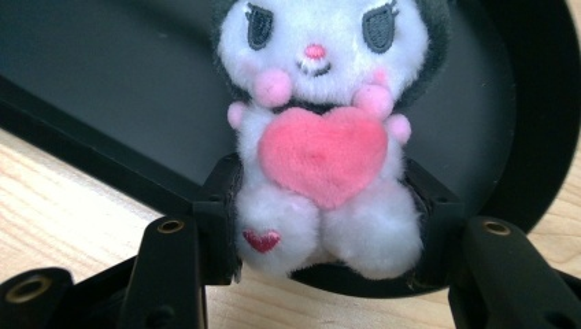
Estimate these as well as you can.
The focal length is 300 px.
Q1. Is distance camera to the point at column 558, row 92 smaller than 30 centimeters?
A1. yes

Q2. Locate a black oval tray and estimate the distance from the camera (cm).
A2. column 103, row 82, 12 centimeters

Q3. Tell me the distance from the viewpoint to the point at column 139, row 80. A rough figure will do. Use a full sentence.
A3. The point at column 139, row 80 appears at a camera distance of 13 centimeters.

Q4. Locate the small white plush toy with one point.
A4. column 322, row 137

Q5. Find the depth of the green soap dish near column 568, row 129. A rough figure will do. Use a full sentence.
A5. I don't see a green soap dish.

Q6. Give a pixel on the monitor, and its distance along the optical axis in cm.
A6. This image doesn't seem to have a monitor in it.

